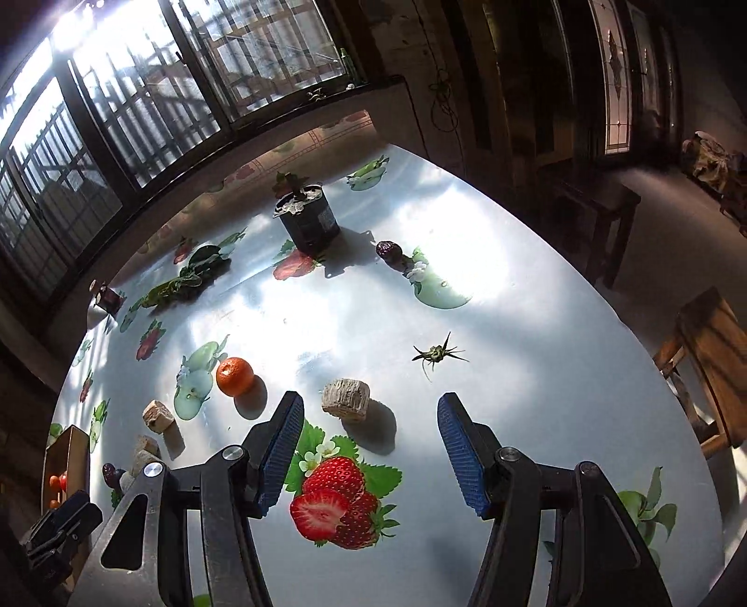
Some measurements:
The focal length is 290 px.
(1) The dark pot at (307, 223) is how far from the beige chunk at (347, 399)? Tell me briefly.
Solution: Somewhere around 21.1 cm.
(2) The orange tangerine at (234, 375) is how far from the green stem calyx at (437, 353)? Tell me briefly.
Solution: Somewhere around 15.4 cm.
(3) how wide the beige chunk is? Tell me briefly.
Solution: Around 2.9 cm, I'd say.
(4) Can you tell how far the green stem calyx is from the camera? Tell me briefly.
Solution: 18.8 cm from the camera.
